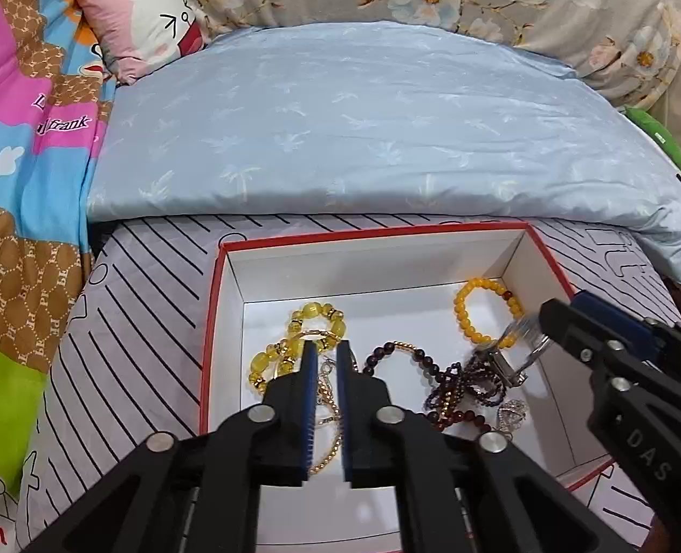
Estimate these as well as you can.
Q: From where the camera is, is the spot at (534, 283) the more distant one compared to the spot at (138, 180)?
A: No
Q: Depth of the spot at (272, 333) from the viewer? Roughly is fine. Answer in a sentence.
A: The estimated depth of the spot at (272, 333) from the camera is 23 centimetres.
Q: From where this photo was taken, how far away is the spot at (299, 5)? Roughly is fine. Answer in a sentence.
A: The estimated depth of the spot at (299, 5) from the camera is 72 centimetres.
Q: How much distance separates the camera from the spot at (511, 182)? Roughly is fine. Answer in a sentence.
A: The camera is separated from the spot at (511, 182) by 31 centimetres.
Q: Depth to the spot at (535, 246), please. Roughly is fine. Answer in a sentence.
A: In this image, the depth of the spot at (535, 246) is roughly 22 centimetres.
Q: Estimate the camera's range to the spot at (293, 280). Roughly is fine. Answer in a sentence.
A: The spot at (293, 280) is at a depth of 24 centimetres.
